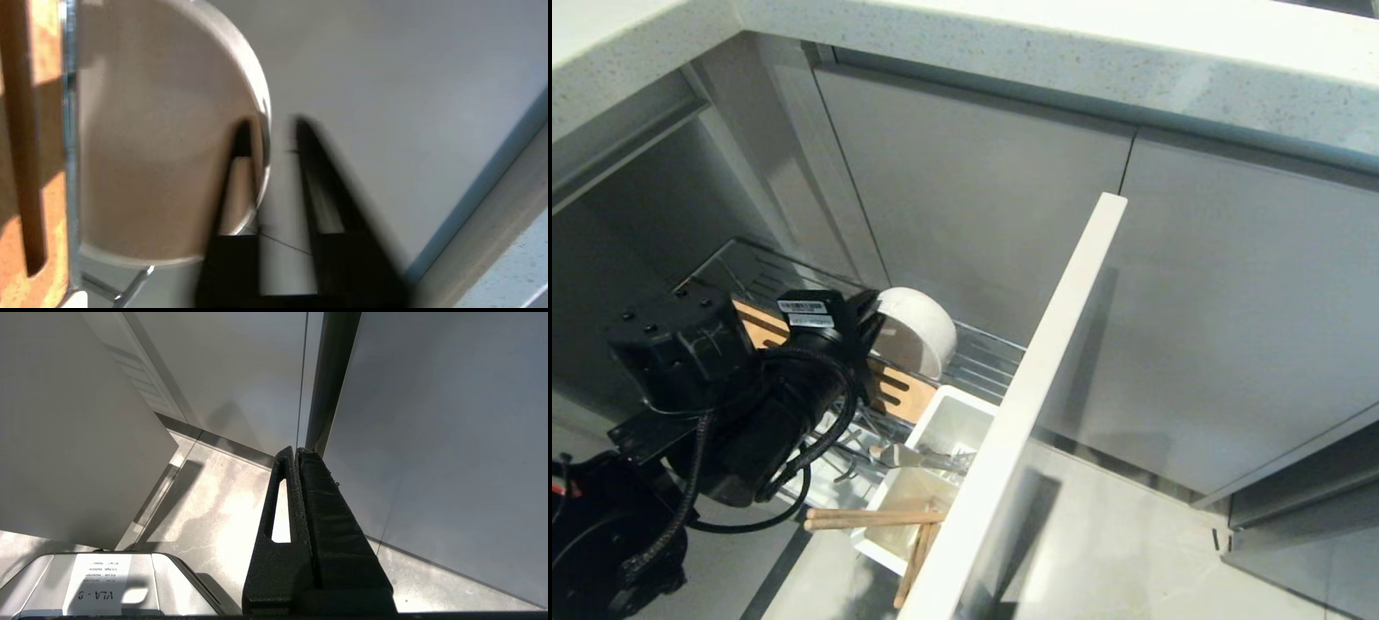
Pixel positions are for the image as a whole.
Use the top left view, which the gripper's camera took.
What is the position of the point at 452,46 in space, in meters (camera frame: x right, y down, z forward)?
(0.111, -0.067, 0.221)

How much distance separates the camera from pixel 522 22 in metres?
0.209

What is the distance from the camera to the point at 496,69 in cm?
22.3

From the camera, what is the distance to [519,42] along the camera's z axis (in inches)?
8.42

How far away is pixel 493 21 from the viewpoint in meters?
0.211

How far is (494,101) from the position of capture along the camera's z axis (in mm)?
233

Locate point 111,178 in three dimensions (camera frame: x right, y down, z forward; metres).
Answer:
(-0.080, 0.012, 0.164)

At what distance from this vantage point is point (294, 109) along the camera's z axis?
10.33 inches

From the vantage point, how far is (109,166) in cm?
16.4

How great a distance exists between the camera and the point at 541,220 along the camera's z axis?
0.802 ft
